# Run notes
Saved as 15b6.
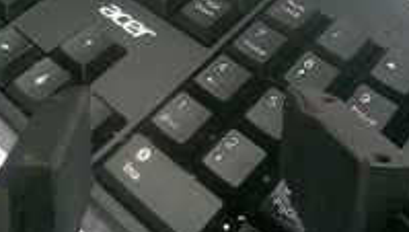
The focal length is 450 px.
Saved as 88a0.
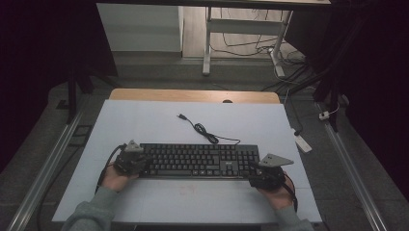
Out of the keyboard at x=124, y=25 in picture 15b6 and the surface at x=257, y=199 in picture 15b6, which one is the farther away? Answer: It would be the keyboard at x=124, y=25 in picture 15b6.
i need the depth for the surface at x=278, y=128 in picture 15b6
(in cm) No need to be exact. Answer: I'd estimate 13 cm.
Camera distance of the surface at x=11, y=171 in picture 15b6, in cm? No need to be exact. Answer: Roughly 7 cm.
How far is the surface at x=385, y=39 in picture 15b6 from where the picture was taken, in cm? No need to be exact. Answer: That's 15 cm.
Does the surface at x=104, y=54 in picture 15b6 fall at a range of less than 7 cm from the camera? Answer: Nope
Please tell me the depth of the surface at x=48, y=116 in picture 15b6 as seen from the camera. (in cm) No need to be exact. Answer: Estimated at 8 cm.
